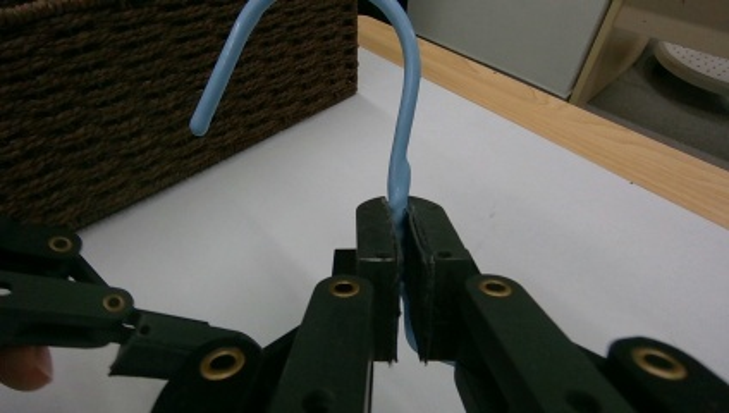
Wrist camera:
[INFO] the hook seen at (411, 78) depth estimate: 9.7 cm
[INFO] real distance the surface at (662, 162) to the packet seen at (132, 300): packet not found
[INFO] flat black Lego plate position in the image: no flat black Lego plate visible
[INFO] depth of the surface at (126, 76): 20.4 cm
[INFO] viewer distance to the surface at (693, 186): 27.9 cm
